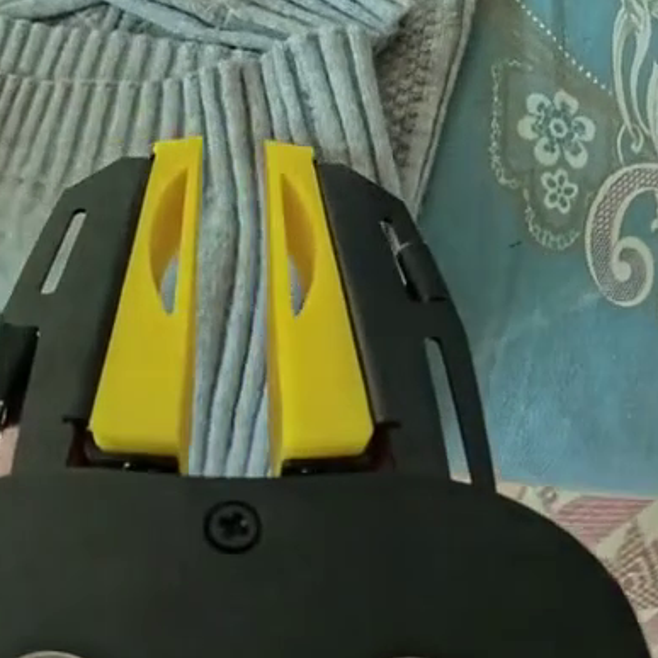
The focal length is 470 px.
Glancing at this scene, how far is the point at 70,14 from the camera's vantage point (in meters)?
0.197

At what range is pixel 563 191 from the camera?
202 millimetres

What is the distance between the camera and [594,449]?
8.51 inches

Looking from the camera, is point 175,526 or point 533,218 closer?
point 175,526

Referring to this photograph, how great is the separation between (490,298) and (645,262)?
80mm

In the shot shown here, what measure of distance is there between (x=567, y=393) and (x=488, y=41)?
166 mm

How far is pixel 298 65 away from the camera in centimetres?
16.9

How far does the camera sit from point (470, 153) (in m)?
0.202

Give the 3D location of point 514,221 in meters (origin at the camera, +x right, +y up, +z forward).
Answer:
(0.083, 0.042, 0.204)

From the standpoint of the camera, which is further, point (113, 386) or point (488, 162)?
point (488, 162)

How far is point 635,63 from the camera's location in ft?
0.631

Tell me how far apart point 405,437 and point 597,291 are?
176 millimetres

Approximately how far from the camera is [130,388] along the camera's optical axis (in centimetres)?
6.8

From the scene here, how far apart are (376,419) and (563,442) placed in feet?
0.592

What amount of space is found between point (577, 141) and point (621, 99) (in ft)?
0.117

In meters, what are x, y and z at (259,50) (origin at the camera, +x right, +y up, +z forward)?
(-0.028, 0.123, 0.185)

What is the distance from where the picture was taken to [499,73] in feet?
0.647

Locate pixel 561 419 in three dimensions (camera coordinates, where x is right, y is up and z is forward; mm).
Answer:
(105, -46, 213)

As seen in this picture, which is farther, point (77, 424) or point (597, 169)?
point (597, 169)

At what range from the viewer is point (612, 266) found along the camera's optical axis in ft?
0.670

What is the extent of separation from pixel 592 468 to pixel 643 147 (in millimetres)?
152
